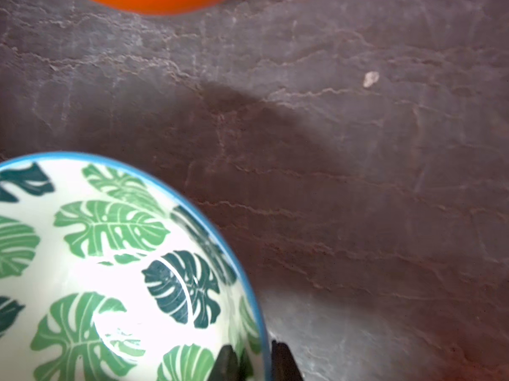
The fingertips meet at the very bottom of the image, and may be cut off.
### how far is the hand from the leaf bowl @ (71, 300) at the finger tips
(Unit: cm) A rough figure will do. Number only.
9

